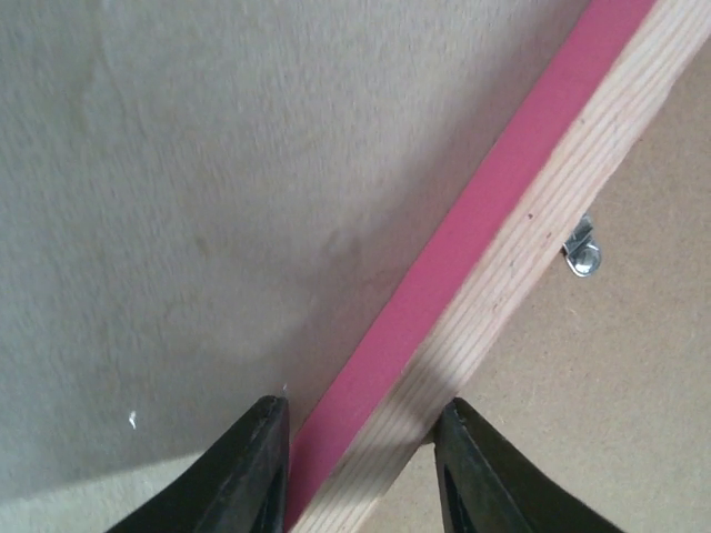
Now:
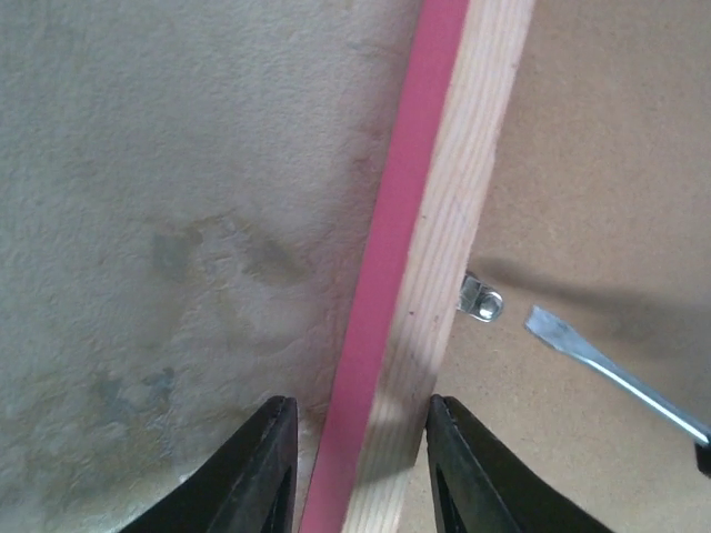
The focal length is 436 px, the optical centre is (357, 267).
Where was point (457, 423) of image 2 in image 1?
on the gripper
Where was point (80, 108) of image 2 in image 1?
[163, 424]
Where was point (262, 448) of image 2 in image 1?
on the gripper
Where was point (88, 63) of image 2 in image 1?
[158, 393]
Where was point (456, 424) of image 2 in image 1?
on the gripper
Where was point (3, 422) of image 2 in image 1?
out of view
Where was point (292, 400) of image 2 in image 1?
on the gripper
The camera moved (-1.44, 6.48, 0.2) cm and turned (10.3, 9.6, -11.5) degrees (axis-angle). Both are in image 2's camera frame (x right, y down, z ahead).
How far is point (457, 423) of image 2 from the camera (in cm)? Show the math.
Match in image 1: it moves with the camera, so can't triangulate
Depth: about 7.6 cm
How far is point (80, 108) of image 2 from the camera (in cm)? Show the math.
Match in image 1: (163, 424)
Lens distortion: small
Without the rotation = (163, 424) rotated by (-10.3, -9.6, 11.5) degrees = (3, 483)
Shift in y = 483 - 108 = 375 px
Pixels from centre = 483 - 267 = 216 px
Depth = (focal length * move down - pixels from centre * move ahead) / shift = (436 * 6.48 - 216 * 0.2) / 375 = (2825.28 - 43.2) / 375 = 2782.08 / 375 = 7.4 cm
